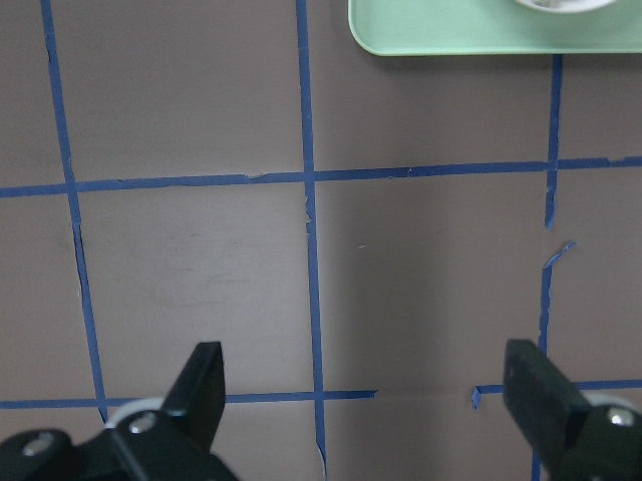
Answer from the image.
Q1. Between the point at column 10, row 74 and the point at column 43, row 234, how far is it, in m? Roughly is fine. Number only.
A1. 0.16

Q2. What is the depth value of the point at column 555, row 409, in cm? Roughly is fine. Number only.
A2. 11

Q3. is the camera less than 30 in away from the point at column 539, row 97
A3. yes

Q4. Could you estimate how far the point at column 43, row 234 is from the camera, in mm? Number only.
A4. 475

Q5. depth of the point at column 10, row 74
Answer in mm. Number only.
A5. 445

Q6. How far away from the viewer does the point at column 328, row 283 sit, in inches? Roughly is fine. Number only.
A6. 19

